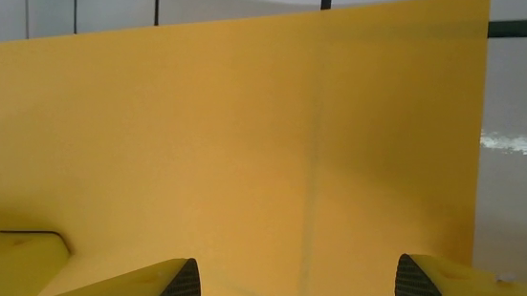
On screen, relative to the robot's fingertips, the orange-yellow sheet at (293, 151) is higher.
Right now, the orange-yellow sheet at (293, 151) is 5 cm from the gripper tips.
